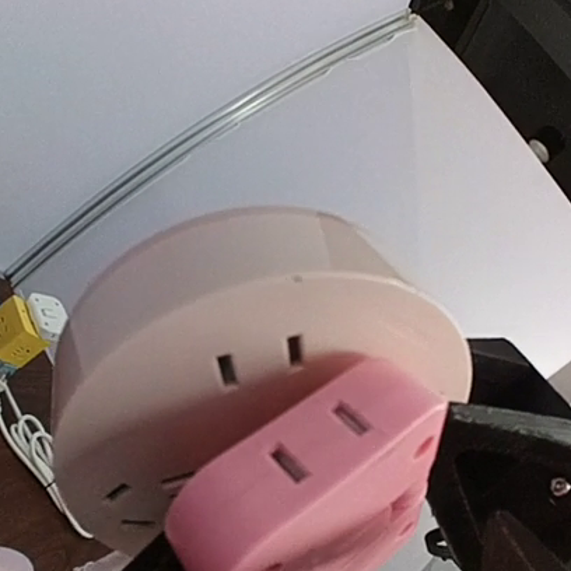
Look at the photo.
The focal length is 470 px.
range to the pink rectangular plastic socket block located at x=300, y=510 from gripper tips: 0.04 meters.
